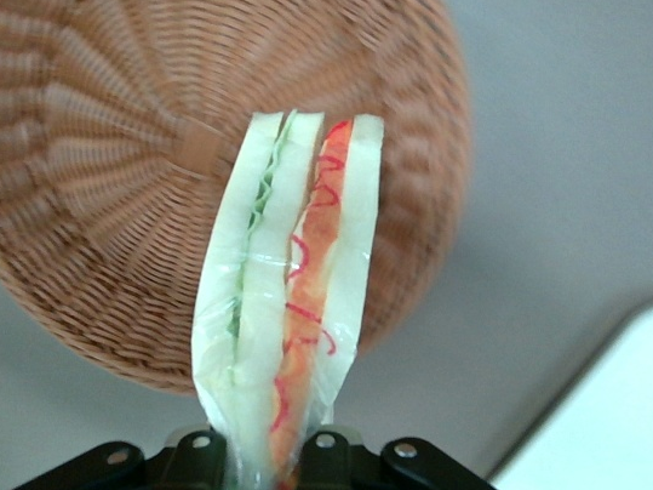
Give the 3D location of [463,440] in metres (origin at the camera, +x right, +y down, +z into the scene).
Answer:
(0.098, 0.141, 0.339)

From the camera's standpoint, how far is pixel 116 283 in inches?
12.36

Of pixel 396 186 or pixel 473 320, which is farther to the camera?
pixel 473 320

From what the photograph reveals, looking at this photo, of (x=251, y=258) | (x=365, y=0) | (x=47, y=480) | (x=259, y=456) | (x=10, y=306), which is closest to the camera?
(x=47, y=480)

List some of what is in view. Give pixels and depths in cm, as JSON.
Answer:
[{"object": "sandwich", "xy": [292, 320], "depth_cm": 13.3}, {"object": "cream tray", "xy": [618, 443], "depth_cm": 32.5}, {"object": "empty basket", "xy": [74, 175], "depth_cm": 29.8}]

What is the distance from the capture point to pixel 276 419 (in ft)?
0.399

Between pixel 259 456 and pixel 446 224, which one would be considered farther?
pixel 446 224

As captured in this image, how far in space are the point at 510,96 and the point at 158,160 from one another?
0.215 meters

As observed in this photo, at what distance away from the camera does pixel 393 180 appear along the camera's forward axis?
273mm

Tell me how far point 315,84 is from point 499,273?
0.534ft

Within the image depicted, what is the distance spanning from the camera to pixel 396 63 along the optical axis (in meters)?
0.247

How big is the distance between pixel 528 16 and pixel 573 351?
207 mm

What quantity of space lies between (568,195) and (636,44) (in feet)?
0.278

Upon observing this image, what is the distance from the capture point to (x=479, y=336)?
1.034ft

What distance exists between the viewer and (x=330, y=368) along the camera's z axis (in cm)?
13.0

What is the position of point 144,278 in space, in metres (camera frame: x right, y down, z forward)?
(-0.125, 0.023, 0.316)

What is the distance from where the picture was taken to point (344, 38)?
0.260m

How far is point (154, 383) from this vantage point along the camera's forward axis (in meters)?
0.289
